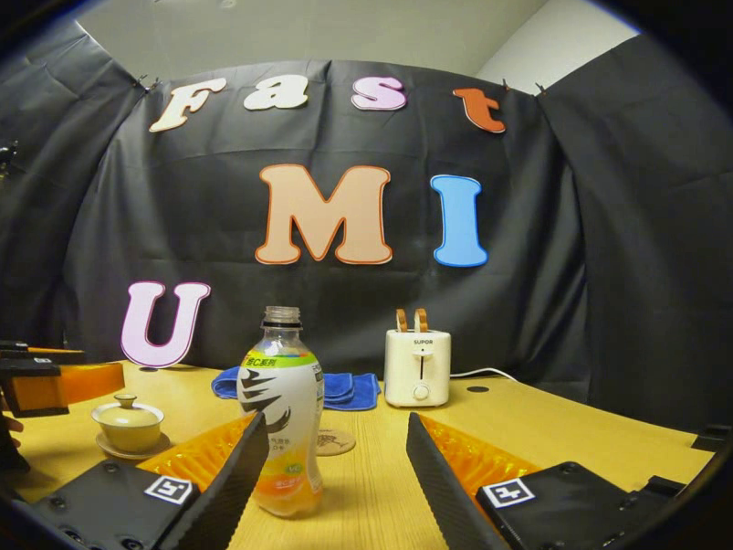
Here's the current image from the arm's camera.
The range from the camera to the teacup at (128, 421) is 172 mm.
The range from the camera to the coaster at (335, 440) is 346 mm.
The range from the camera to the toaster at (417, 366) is 512 mm.
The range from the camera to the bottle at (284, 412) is 161 mm.
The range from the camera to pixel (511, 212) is 807 mm.
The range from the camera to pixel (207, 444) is 92 mm.
